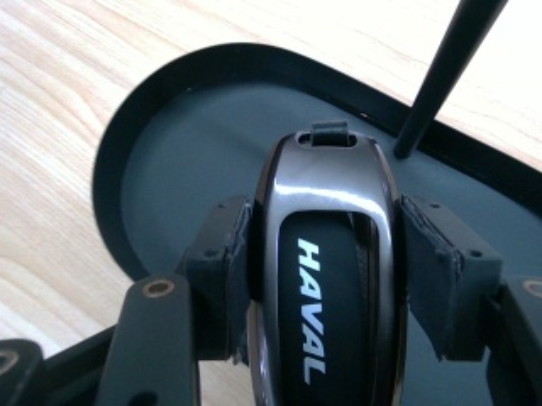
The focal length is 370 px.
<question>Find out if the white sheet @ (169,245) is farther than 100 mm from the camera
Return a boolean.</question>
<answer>The camera can't see the white sheet from here.</answer>
<question>So how far away from us is the thin black post in this picture? Roughly is fine.</question>
<answer>128 mm, roughly.</answer>
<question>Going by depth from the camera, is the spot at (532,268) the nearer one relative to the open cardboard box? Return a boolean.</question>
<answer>There isn't an open cardboard box in this view.</answer>
<question>I want to know how far the spot at (214,132) is from the camera. Roughly is fine.</question>
<answer>Maybe 237 mm.</answer>
<question>How far does the camera sit from the spot at (515,205)? Roughly is fine.</question>
<answer>I'd say 197 mm.</answer>
<question>Which has the larger depth value, the glossy black car key fob or the spot at (17,126)?</question>
<answer>Farther: the spot at (17,126)</answer>
<question>Range to the black oval tray @ (146,127)? Roughly is fine.</question>
<answer>That's 244 mm.</answer>
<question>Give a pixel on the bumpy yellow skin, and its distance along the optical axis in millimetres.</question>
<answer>No bumpy yellow skin in view, so I can't say.</answer>
